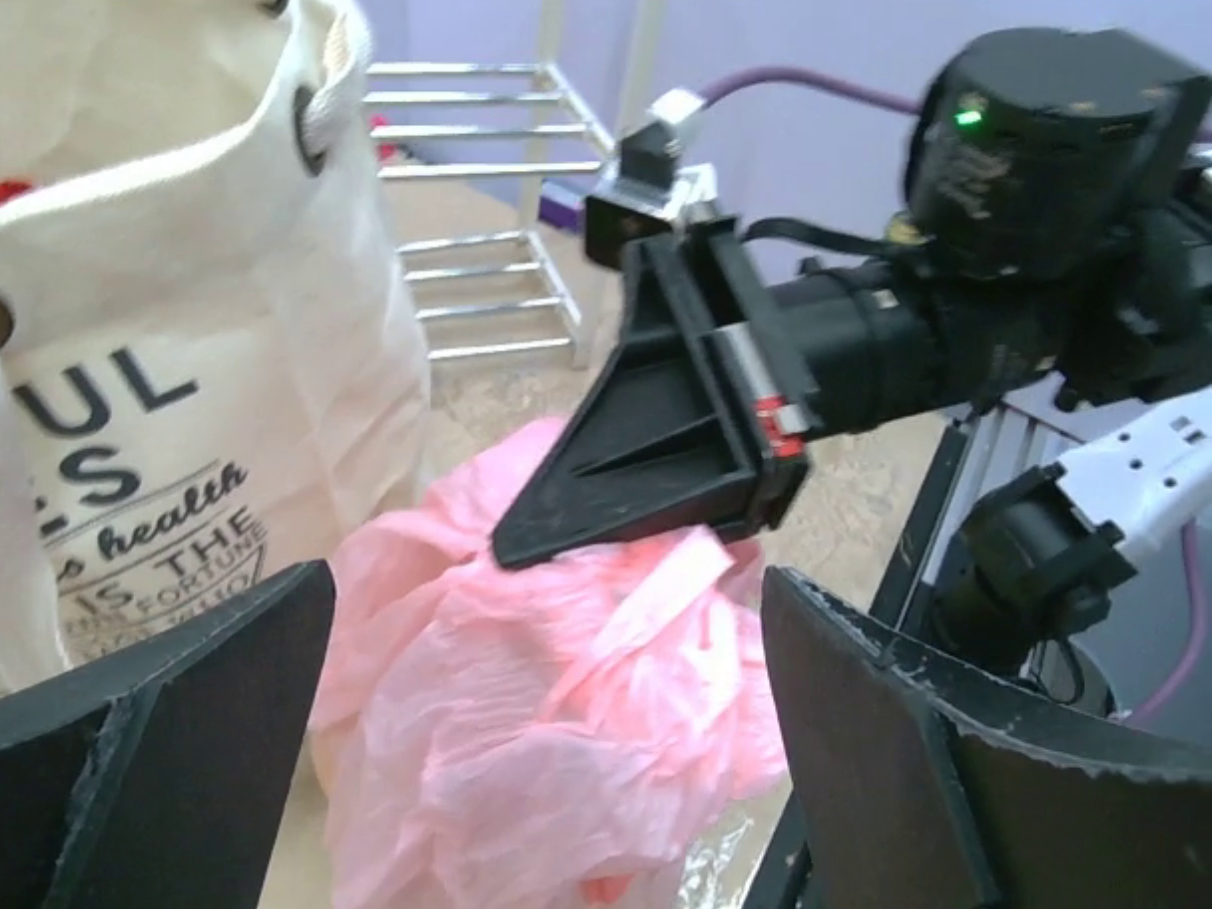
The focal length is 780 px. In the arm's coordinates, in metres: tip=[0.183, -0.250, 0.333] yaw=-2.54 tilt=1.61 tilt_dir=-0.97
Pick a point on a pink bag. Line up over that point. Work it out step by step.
Pink bag: at (537, 728)
Spot straight below the gripper: (508, 752)
Error right in the picture: about 0.007 m
Error up in the picture: about 0.006 m
Picture right, in the arm's axes = (cos(yaw), sin(yaw)) = (cos(-2.54), sin(-2.54)) = (-0.824, -0.566)
Picture up, in the arm's axes = (-sin(yaw), cos(yaw)) = (0.566, -0.824)
Move = error right * picture right + error up * picture up = 0.007 * (-0.824, -0.566) + 0.006 * (0.566, -0.824) = (-0.002, -0.009) m
Goal = tip + move = (0.183, -0.250) + (-0.002, -0.009) = (0.181, -0.259) m
Length of the move = sqrt((-0.002)^2 + (-0.009)^2) = 0.009 m
Lined up to begin with (within 0.02 m)? 0.009 < 0.02, so yes
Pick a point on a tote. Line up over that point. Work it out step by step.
Tote: at (138, 369)
Spot straight below the gripper: (508, 752)
Error right in the picture: about -0.122 m
Error up in the picture: about 0.097 m
Picture right, in the arm's axes = (cos(yaw), sin(yaw)) = (cos(-2.54), sin(-2.54)) = (-0.824, -0.566)
Picture up, in the arm's axes = (-sin(yaw), cos(yaw)) = (0.566, -0.824)
Move = error right * picture right + error up * picture up = -0.122 * (-0.824, -0.566) + 0.097 * (0.566, -0.824) = (0.155, -0.011) m
Goal = tip + move = (0.183, -0.250) + (0.155, -0.011) = (0.338, -0.261) m
Length of the move = sqrt(0.155^2 + (-0.011)^2) = 0.155 m
Lined up to begin with (within 0.02 m)? 0.155 >= 0.02, so no
